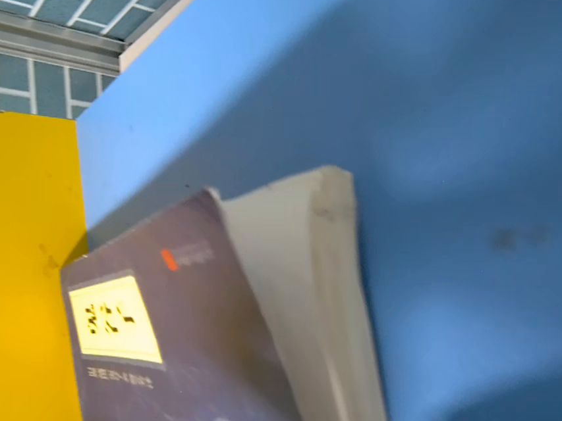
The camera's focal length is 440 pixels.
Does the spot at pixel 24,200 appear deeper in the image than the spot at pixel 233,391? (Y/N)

Y.

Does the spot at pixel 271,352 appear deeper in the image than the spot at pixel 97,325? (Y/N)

N.

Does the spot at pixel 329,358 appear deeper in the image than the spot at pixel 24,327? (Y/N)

N.

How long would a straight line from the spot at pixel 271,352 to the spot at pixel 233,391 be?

0.9 inches.

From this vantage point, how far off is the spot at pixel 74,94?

21.8 inches.

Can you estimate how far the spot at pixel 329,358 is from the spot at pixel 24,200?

7.8 inches.

